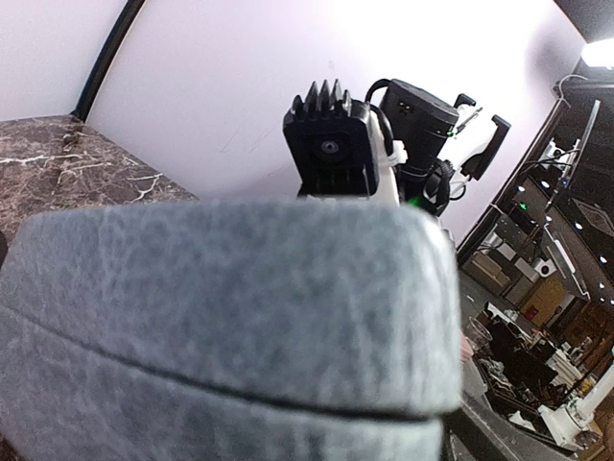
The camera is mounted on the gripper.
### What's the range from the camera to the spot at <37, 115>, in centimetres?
The depth is 54.8 cm.

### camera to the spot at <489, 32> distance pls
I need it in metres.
Around 0.579 m.

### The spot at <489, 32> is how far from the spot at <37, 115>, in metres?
Approximately 1.052 m.

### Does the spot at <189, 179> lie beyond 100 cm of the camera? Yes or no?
no

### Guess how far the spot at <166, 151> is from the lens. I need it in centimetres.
72.9 cm.

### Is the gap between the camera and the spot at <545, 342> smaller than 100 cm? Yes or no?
no

